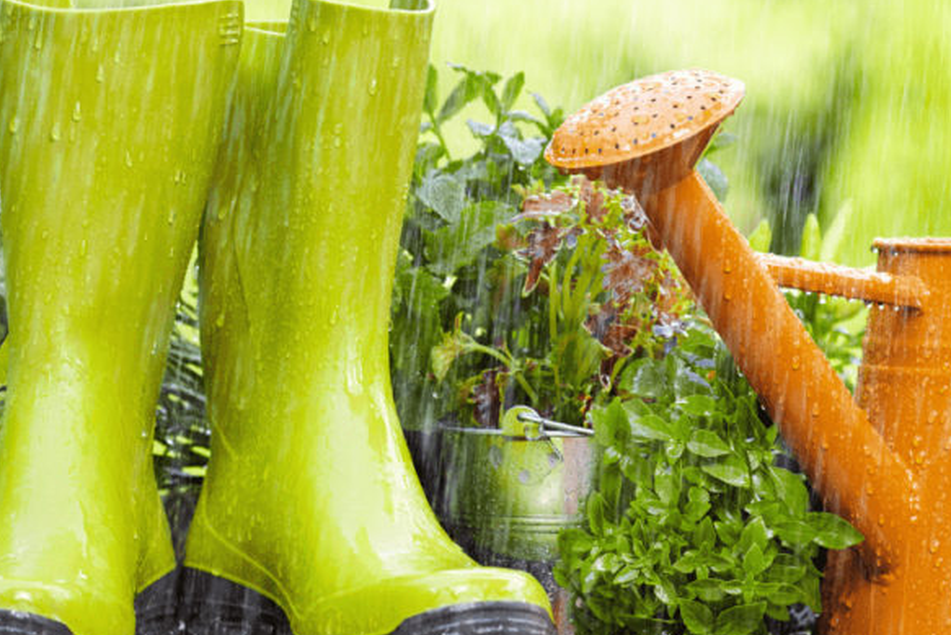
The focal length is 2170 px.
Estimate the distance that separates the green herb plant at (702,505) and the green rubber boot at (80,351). Approximately 28.2 cm
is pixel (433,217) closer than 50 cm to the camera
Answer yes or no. No
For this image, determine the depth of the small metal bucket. Approximately 100.0 cm
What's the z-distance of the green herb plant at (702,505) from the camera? Approximately 95.6 cm
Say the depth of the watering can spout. Approximately 94.5 cm
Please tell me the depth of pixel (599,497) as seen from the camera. Approximately 97.4 cm
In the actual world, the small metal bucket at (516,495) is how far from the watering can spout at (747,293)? Approximately 14.5 cm
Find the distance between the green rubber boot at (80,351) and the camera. Approximately 94.5 cm
